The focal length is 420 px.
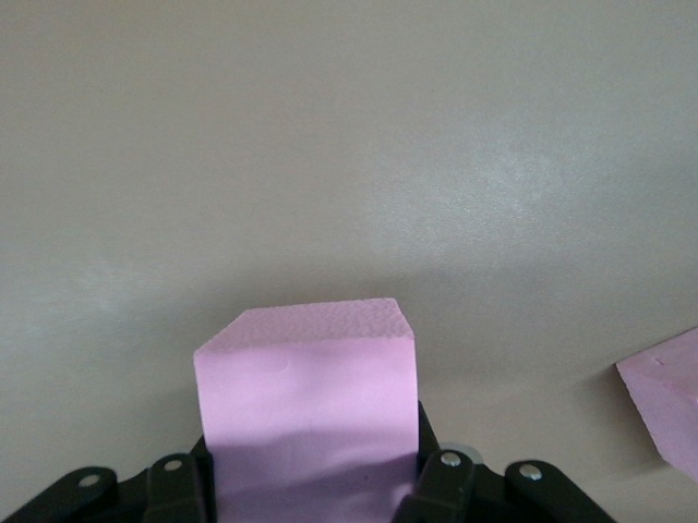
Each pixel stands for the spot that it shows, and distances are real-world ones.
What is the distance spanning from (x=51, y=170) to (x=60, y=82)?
0.05 meters

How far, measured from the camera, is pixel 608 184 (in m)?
0.23

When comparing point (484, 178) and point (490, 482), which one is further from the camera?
point (484, 178)

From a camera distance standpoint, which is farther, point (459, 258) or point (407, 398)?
point (459, 258)

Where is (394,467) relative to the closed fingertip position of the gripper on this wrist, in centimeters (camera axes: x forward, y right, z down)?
(-5.0, 2.2, -0.4)

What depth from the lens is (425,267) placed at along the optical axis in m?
0.23

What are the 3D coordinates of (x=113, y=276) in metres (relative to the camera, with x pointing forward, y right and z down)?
(0.244, -0.138, 0.008)

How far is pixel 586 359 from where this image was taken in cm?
23.2

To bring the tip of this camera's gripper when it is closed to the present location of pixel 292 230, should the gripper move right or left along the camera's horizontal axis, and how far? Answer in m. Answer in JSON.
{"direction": "left", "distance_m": 0.022}

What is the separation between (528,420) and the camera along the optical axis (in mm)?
234

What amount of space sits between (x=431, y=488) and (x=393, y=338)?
0.04m

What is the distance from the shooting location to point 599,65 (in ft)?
0.74

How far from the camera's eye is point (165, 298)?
0.24 meters

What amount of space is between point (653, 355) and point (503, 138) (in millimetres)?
140

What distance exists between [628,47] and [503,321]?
0.16 metres

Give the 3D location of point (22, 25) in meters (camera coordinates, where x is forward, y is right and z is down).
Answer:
(0.242, -0.190, -0.137)

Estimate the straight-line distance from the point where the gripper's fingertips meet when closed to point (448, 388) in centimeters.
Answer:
9.8

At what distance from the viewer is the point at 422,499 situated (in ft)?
0.30

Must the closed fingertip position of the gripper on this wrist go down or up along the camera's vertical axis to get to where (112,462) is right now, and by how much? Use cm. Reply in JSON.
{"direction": "down", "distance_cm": 5.9}

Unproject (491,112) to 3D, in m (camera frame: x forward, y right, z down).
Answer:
(0.230, 0.076, -0.082)

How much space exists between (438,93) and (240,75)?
0.11 meters

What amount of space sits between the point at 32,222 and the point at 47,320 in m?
0.06

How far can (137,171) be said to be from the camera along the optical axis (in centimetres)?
24.2

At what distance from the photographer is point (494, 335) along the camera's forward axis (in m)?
0.23
